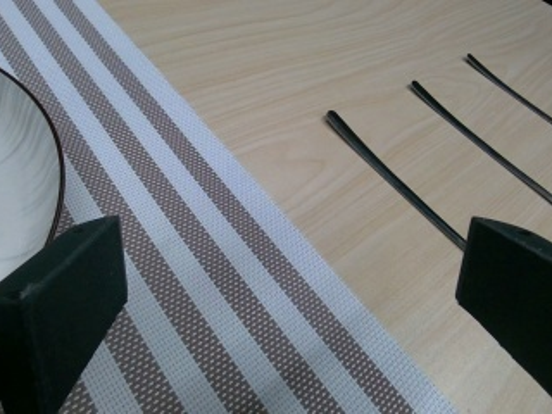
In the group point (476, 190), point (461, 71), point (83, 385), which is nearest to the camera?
point (83, 385)

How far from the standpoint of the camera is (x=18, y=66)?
200 mm

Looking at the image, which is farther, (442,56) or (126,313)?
(442,56)

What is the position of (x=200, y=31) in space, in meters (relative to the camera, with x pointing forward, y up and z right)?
(0.260, 0.123, -0.053)

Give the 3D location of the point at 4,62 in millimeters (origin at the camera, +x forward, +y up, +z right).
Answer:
(200, 80, -151)

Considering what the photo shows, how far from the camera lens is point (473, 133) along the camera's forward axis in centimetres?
26.5

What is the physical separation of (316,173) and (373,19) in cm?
20.6

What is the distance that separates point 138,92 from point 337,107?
4.85 inches

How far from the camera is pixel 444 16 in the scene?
37.5 centimetres

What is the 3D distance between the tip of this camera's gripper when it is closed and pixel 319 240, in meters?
0.069

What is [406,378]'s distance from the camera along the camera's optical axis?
151mm

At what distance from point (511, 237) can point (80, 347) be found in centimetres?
9.1

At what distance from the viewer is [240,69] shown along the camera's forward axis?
24.5 centimetres

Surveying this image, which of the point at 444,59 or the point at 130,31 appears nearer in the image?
the point at 130,31

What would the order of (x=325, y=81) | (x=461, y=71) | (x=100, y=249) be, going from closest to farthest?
(x=100, y=249) → (x=325, y=81) → (x=461, y=71)

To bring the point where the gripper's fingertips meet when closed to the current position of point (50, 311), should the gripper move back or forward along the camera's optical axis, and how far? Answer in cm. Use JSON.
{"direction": "back", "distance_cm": 5.2}

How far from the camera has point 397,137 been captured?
24.3 centimetres

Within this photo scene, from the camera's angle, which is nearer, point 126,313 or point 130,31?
point 126,313

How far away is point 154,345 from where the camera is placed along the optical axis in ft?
0.443

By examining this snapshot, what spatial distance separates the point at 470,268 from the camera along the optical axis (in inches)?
3.65

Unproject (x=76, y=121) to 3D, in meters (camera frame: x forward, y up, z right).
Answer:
(0.187, 0.044, -0.102)

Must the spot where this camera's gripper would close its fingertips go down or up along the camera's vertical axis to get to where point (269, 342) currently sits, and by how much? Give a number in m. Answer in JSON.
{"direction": "down", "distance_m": 0.045}

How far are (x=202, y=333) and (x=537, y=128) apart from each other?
0.948 ft

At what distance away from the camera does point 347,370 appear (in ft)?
0.484

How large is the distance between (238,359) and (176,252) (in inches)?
2.01

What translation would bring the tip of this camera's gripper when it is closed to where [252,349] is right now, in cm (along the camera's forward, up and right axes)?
(2.9, -4.7, -1.3)

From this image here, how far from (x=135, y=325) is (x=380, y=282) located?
10.8 cm
